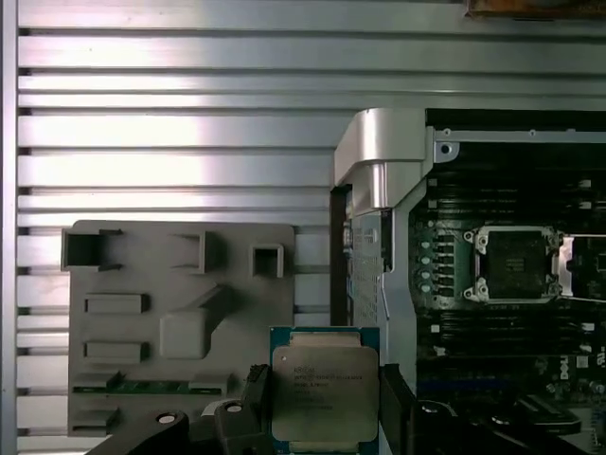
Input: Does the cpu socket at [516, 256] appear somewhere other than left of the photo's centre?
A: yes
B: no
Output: A
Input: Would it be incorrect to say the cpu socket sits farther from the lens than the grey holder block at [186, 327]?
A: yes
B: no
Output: B
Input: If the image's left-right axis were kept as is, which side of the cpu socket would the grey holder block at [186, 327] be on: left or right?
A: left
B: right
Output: A
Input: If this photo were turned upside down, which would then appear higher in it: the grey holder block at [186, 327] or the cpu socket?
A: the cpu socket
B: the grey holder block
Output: B
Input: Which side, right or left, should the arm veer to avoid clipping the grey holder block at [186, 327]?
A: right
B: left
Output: A
